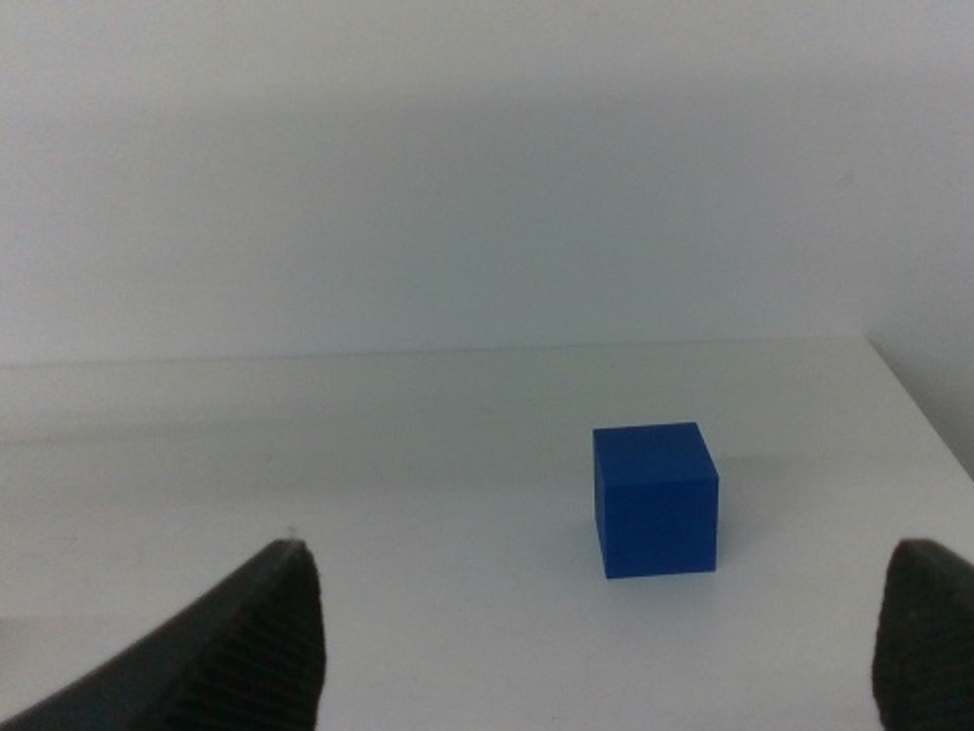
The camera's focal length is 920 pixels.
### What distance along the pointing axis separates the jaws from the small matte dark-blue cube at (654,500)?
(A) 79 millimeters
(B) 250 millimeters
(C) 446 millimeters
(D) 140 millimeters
B

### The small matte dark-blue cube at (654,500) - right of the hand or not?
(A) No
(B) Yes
B

